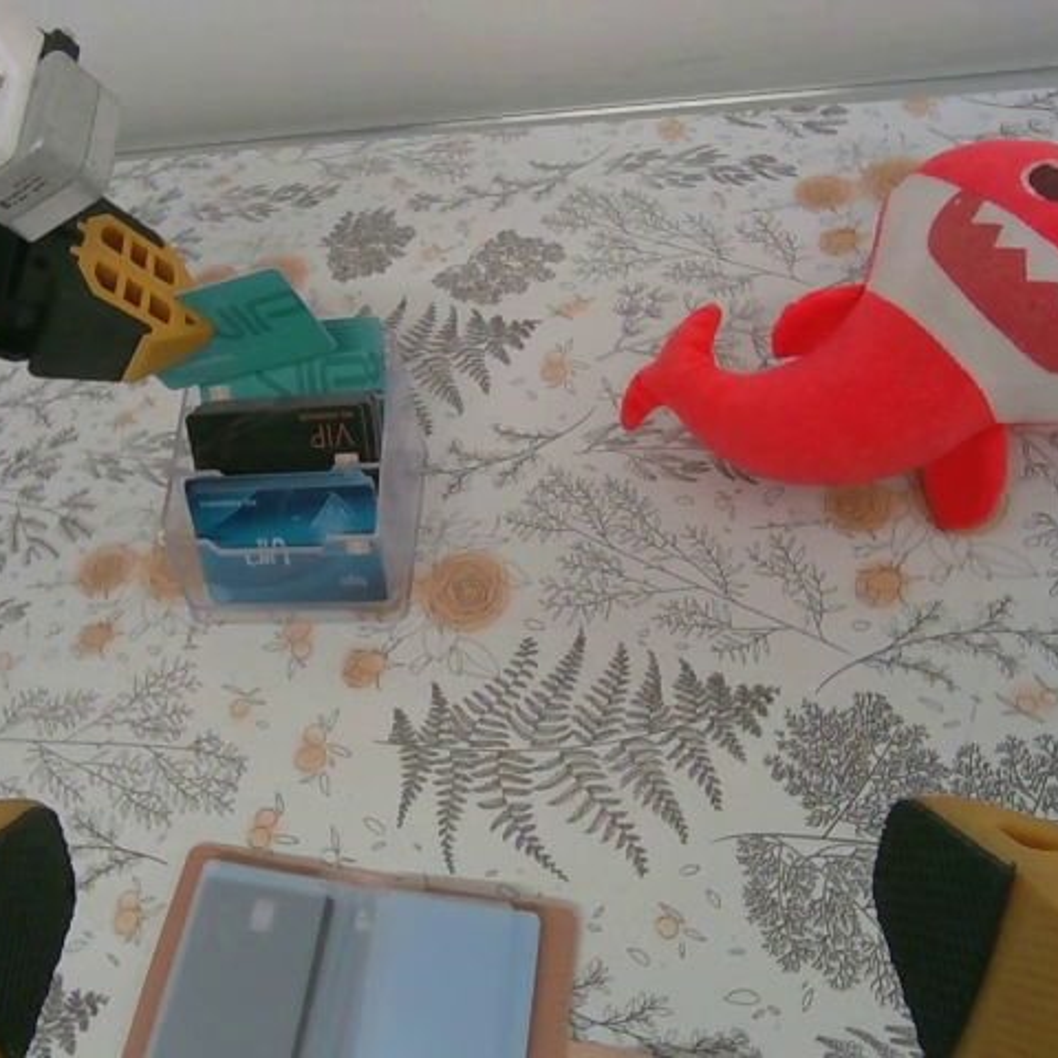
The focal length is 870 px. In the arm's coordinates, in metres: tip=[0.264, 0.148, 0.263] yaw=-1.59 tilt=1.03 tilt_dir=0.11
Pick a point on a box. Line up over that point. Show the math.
Box: pixel (404, 497)
Where the gripper would land: (624, 997)
Gap right in the image ≈ -0.079 m
Gap up in the image ≈ 0.204 m
Image right, in the arm's axes = (cos(yaw), sin(yaw)) = (cos(-1.59), sin(-1.59)) = (-0.019, -1.000)
Image up, in the arm's axes = (-sin(yaw), cos(yaw)) = (1.000, -0.019)
Move = gap right × image right + gap up × image up = -0.079 × (-0.019, -1.000) + 0.204 × (1.000, -0.019) = (0.206, 0.075) m
Target = tip + move = (0.264, 0.148) + (0.206, 0.075) = (0.470, 0.223) m
Distance to move = √(0.206² + 0.075²) = 0.219 m
Lined up before the move (within 0.02 m)? 0.219 ≥ 0.02, so no
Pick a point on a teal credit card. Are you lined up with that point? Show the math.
Teal credit card: pixel (258, 320)
Where the gripper would land: (624, 997)
Gap right in the image ≈ -0.120 m
Gap up in the image ≈ 0.243 m
Image right, in the arm's axes = (cos(yaw), sin(yaw)) = (cos(-1.59), sin(-1.59)) = (-0.019, -1.000)
Image up, in the arm's axes = (-sin(yaw), cos(yaw)) = (1.000, -0.019)
Move = gap right × image right + gap up × image up = -0.120 × (-0.019, -1.000) + 0.243 × (1.000, -0.019) = (0.245, 0.115) m
Target = tip + move = (0.264, 0.148) + (0.245, 0.115) = (0.509, 0.263) m
Distance to move = √(0.245² + 0.115²) = 0.271 m
Lined up (within 0.02 m)? 0.271 ≥ 0.02, so no
